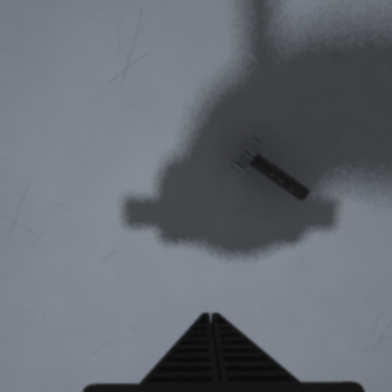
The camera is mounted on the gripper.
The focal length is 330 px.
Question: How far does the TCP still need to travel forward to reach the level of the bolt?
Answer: 4.0cm

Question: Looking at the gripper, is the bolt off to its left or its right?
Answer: Right

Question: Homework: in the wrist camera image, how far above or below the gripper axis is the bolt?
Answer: Up by 5.9cm

